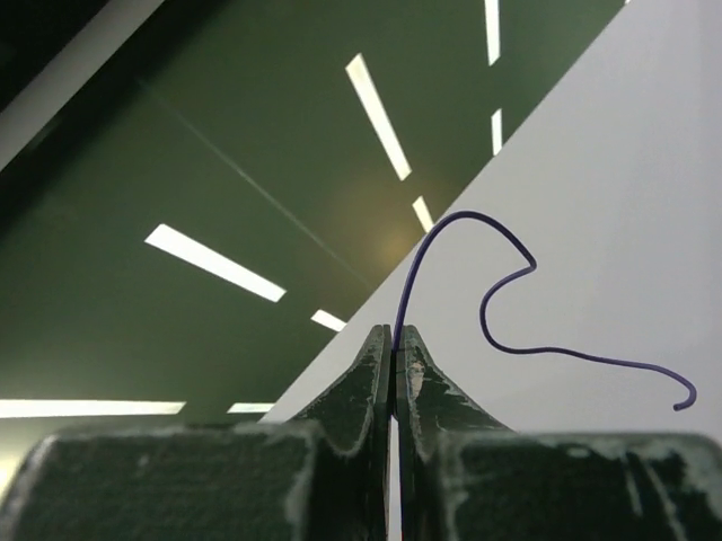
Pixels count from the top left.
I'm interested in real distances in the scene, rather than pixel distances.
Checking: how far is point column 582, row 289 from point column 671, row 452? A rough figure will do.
0.7 m
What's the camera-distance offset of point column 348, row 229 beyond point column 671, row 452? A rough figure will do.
1.7 m
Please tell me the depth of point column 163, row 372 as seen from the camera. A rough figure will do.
1.6 m
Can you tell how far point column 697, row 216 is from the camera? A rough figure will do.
0.7 m
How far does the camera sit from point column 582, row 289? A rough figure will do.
0.7 m
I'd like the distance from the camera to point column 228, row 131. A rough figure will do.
1.5 m
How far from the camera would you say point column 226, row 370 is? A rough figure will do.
1.7 m
